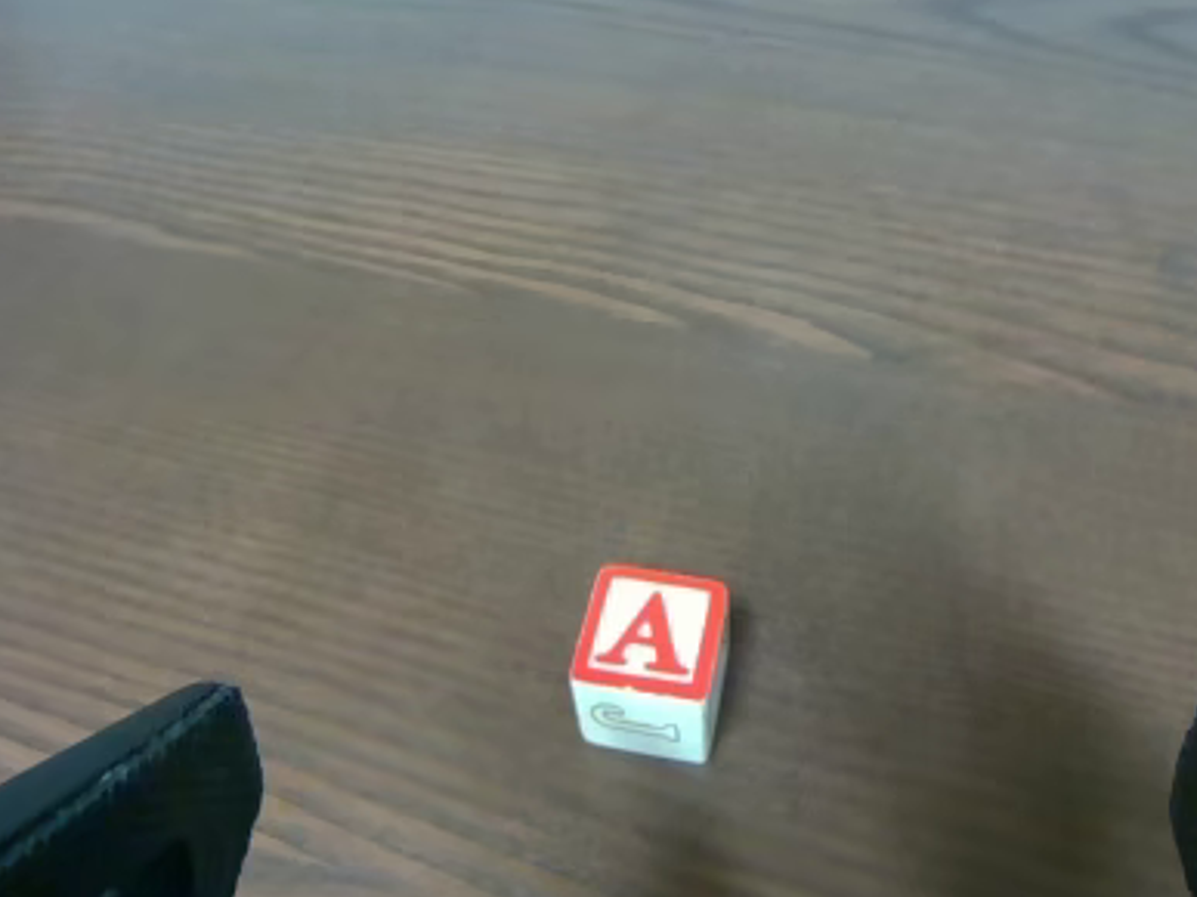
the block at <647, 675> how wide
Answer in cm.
3.2
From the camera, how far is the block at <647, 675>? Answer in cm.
21.2
